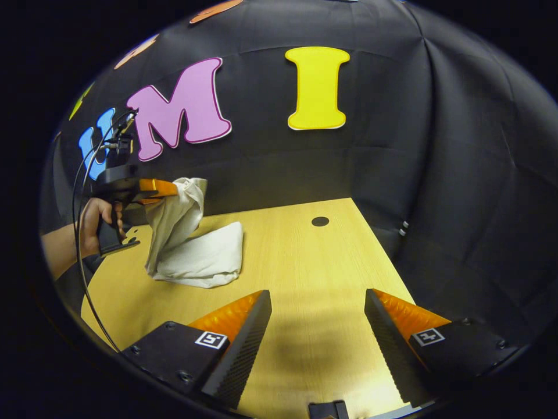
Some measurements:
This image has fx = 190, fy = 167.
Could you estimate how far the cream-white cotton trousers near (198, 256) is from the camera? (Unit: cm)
47.8 centimetres.
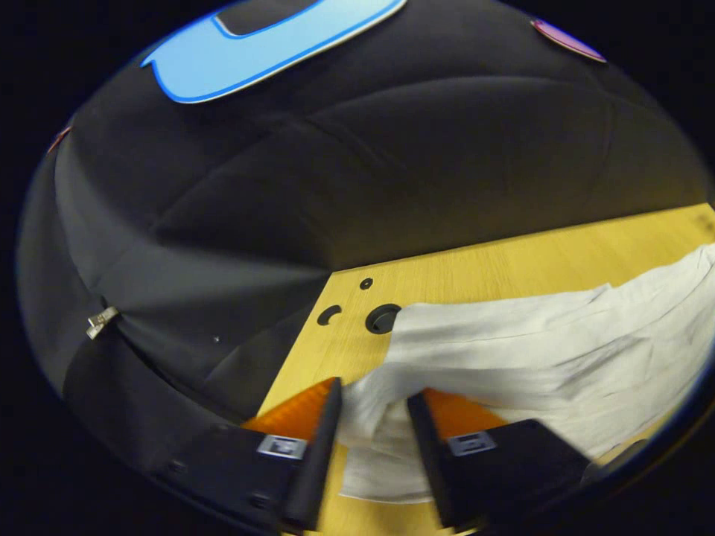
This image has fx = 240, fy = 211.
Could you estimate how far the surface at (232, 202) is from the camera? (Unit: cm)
27.5 centimetres.
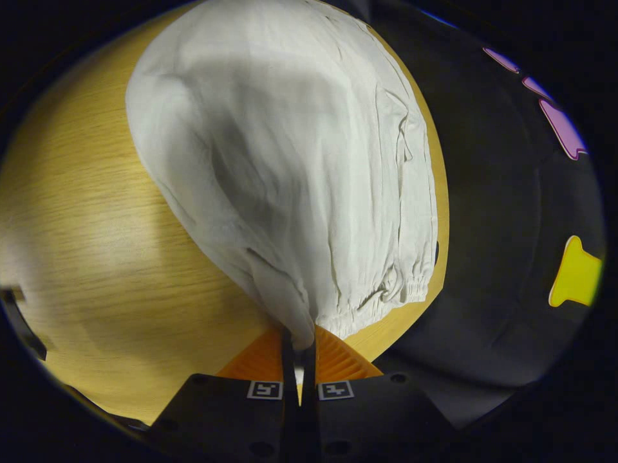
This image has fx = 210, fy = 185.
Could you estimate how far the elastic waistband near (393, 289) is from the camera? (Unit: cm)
19.4 centimetres.
